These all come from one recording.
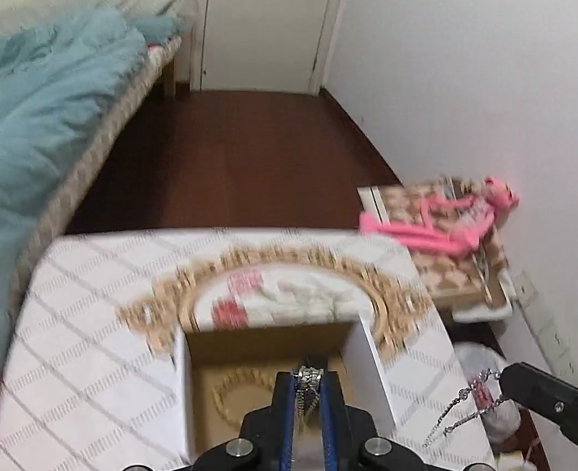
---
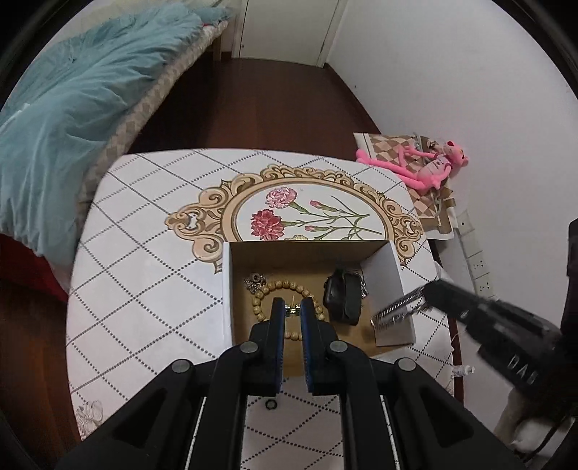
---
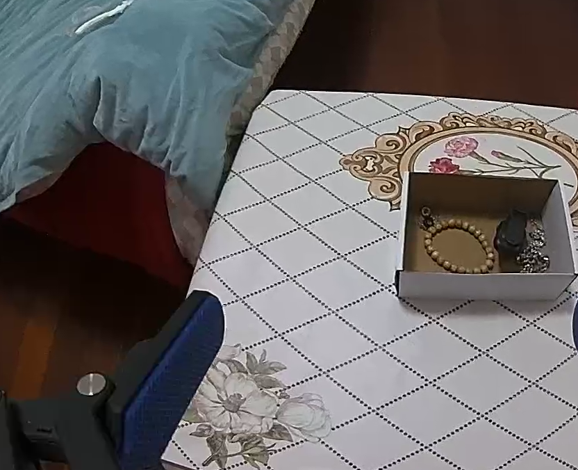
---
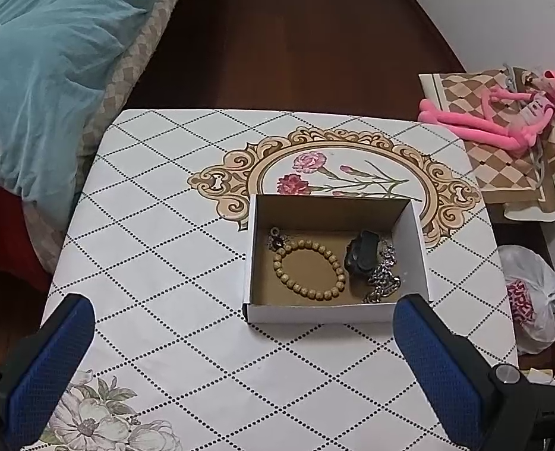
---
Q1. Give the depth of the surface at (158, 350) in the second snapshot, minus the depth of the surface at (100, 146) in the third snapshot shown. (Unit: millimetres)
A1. -397 millimeters

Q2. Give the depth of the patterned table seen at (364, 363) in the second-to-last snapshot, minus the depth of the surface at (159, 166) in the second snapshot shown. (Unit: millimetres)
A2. 126 millimeters

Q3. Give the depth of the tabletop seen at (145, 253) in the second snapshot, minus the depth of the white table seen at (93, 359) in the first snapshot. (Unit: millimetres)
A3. -76 millimeters

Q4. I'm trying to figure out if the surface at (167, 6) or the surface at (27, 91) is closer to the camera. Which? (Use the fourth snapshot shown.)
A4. The surface at (27, 91)

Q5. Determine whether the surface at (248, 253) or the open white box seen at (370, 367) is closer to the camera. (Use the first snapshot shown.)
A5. The open white box seen at (370, 367)

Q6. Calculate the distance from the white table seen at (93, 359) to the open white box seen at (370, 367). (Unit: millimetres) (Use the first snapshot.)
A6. Approx. 300 millimeters

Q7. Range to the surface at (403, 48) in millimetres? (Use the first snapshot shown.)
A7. Approx. 1330 millimeters

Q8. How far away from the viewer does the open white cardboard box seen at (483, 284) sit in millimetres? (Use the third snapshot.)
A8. Approx. 385 millimeters

